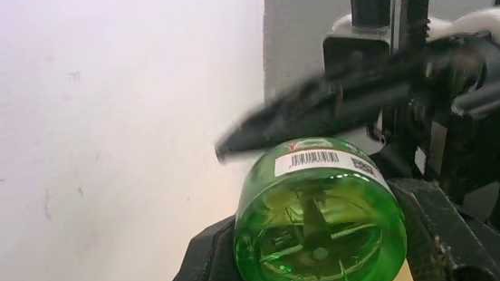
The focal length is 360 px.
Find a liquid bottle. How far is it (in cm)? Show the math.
Position in the image: (319, 234)
Endpoints: (241, 277), (384, 183)
Size in the image = √((384 - 241)² + (277 - 183)²) = 171 px
Real size ≈ 4.3 cm
Distance from the camera = focal length · real size / size in the image = 360 · 4.3 / 171 = 9.1 cm
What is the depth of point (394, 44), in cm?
13.9
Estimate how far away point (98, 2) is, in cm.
20.5
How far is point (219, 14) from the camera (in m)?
0.380
